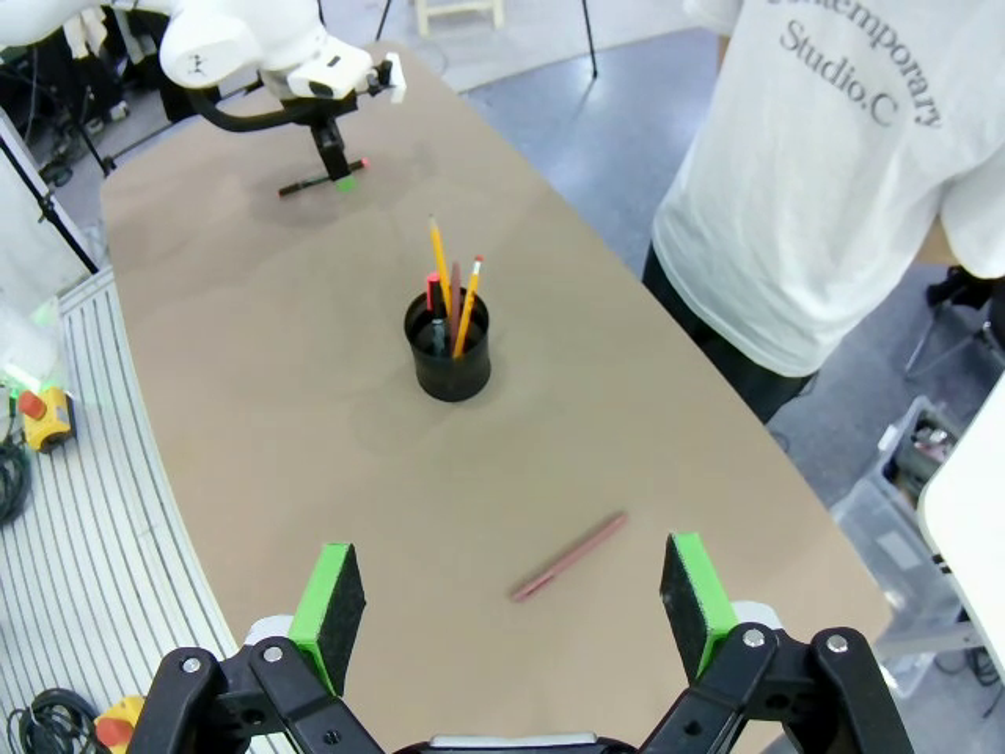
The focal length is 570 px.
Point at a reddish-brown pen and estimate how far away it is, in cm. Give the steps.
Position in the image: (567, 558)
Opposite edges: (513, 600), (625, 514)
Size in pixels = sqrt((625 - 513)^2 + (600 - 514)^2) = 141 px
Actual size ≈ 13.9 cm
Depth = focal length * actual size / size in pixels = 570 * 13.9 / 141 = 56.2 cm
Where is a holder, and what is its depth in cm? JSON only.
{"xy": [449, 347], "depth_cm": 58.6}
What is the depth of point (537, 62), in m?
2.339
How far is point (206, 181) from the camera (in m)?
0.760
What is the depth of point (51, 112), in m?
2.315
